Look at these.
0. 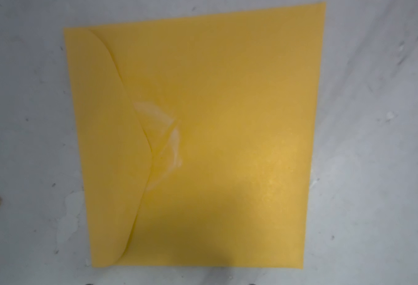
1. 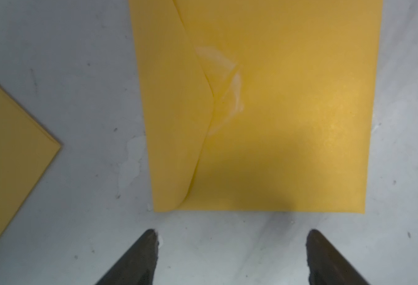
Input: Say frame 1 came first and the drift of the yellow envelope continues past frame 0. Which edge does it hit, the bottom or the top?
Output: the bottom
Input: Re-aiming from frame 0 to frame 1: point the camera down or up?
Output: down
